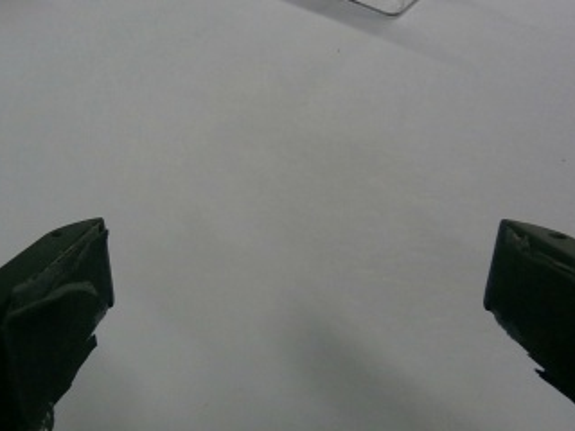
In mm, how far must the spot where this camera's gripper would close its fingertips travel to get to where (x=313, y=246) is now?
60

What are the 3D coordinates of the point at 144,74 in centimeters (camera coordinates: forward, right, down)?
(23.3, -8.8, -8.7)

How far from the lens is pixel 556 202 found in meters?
0.183

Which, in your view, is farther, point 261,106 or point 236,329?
point 261,106

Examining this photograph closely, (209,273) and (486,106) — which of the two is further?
(486,106)

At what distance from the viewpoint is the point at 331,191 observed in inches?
7.36

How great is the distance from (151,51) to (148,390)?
20.3 centimetres

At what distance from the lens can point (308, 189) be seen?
0.615 feet

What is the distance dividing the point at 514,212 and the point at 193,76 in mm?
185

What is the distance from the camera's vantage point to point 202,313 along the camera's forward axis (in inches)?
6.16

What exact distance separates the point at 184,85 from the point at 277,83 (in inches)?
2.18

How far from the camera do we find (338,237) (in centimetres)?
17.4

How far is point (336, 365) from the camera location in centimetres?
14.6

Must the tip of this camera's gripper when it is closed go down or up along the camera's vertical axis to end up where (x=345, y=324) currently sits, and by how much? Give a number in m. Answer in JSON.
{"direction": "down", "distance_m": 0.036}

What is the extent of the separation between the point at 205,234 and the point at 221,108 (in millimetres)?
80

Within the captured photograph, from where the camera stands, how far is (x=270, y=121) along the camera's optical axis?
0.692 ft

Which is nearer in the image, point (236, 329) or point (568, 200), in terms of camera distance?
point (236, 329)

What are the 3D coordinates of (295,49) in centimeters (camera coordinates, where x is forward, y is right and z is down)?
(24.2, 0.5, -10.3)

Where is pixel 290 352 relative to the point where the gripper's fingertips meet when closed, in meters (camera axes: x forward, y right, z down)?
(0.036, 0.000, 0.046)

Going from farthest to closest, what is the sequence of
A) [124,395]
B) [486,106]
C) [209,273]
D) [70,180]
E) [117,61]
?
1. [117,61]
2. [486,106]
3. [70,180]
4. [209,273]
5. [124,395]

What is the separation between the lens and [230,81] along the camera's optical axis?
0.228m

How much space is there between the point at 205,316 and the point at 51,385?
0.092 metres

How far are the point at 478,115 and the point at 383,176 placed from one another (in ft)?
0.219

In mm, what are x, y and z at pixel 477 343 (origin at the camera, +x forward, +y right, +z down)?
(150, 70, 48)

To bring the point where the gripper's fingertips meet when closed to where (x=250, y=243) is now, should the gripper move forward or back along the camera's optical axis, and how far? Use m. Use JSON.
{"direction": "forward", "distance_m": 0.060}

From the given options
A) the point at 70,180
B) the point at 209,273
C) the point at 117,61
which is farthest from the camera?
the point at 117,61

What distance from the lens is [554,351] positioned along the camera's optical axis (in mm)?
76
